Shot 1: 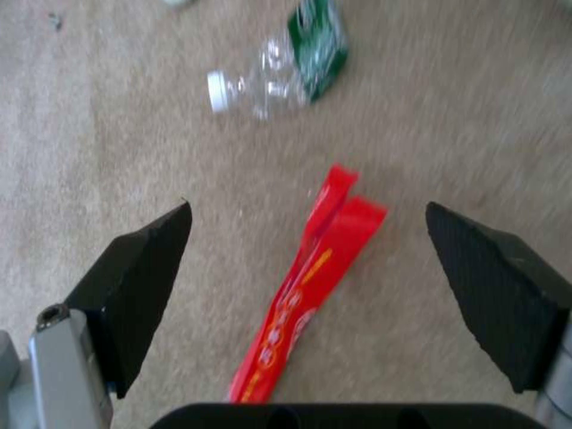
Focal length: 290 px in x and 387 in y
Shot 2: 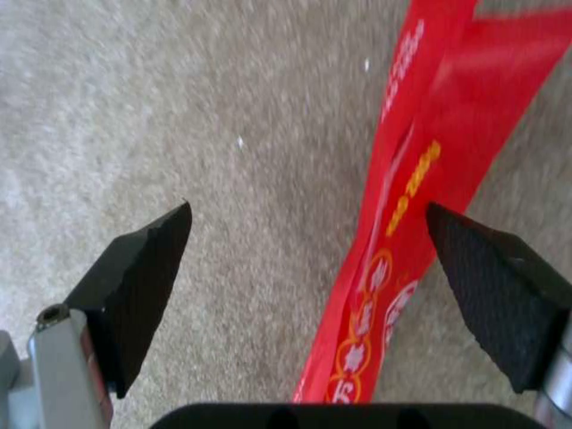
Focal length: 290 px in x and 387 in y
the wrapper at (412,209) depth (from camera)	121 mm
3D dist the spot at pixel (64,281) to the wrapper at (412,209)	290 mm
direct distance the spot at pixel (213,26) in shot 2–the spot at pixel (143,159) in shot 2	89 mm
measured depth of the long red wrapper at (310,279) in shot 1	252 mm
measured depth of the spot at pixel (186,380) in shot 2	206 mm
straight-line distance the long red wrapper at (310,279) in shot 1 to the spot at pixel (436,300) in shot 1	102 mm
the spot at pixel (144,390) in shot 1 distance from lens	334 mm
